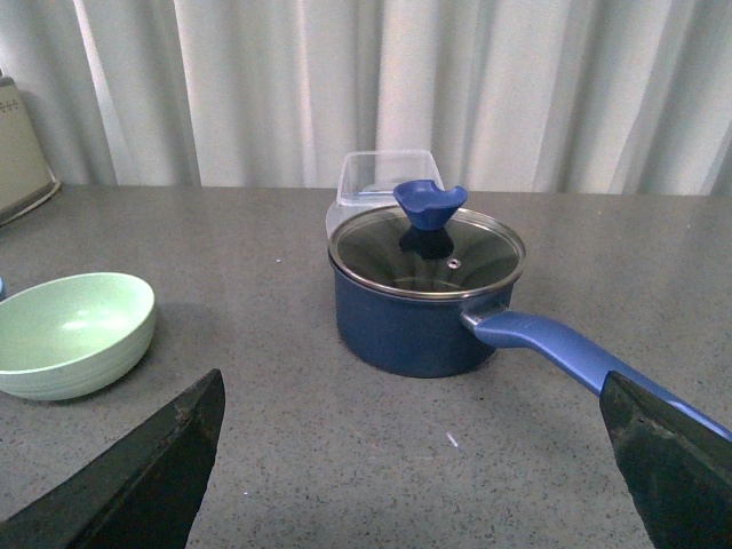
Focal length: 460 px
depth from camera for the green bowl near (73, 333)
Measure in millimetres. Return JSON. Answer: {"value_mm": 406}
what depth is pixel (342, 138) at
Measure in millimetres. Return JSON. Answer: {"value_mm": 734}
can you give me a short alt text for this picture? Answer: a dark blue lidded pot and a pale green bowl on a speckled grey table, with a white curtain behind.
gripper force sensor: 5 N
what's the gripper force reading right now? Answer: 5 N
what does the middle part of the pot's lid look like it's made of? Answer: it looks like see-through tinted glass.
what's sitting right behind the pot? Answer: a clear plastic container
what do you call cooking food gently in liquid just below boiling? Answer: simmering
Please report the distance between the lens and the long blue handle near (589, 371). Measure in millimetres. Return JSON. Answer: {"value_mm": 242}
